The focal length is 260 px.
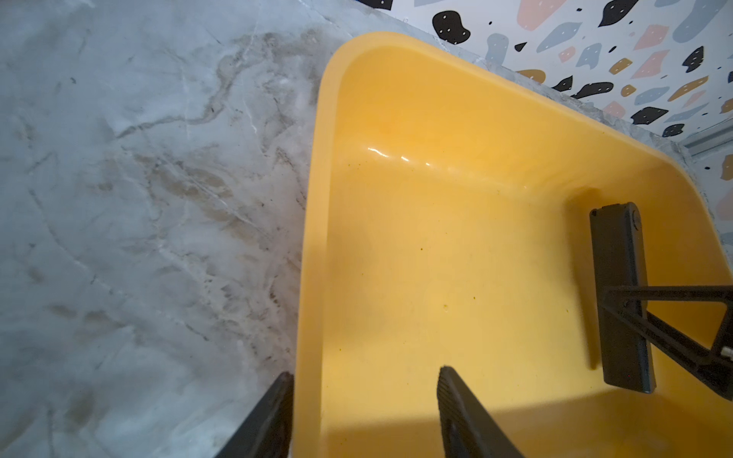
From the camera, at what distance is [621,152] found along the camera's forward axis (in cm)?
19.3

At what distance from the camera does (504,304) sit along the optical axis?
195mm

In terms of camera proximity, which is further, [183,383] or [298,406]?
[183,383]

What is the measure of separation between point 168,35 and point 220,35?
0.03 m

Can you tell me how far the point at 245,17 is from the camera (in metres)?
0.18

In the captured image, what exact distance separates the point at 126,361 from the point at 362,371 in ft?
0.36

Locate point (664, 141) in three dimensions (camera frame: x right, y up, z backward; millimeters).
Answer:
(505, 152, -429)

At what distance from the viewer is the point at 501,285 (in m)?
0.20

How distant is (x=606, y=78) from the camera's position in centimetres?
35.9

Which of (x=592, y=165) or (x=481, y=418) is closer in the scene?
(x=481, y=418)

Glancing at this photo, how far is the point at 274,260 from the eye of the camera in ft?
0.49

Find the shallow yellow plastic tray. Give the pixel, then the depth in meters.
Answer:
[436,99], 0.149 meters

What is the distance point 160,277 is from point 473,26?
35.4 centimetres

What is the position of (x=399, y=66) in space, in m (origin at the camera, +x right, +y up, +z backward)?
(0.019, 0.082, -0.130)

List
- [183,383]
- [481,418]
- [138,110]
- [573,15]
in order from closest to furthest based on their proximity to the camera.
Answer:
1. [481,418]
2. [183,383]
3. [138,110]
4. [573,15]

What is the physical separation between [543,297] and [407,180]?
14.7 centimetres

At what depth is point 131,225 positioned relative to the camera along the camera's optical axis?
0.13 metres

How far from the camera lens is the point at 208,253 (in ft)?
0.45
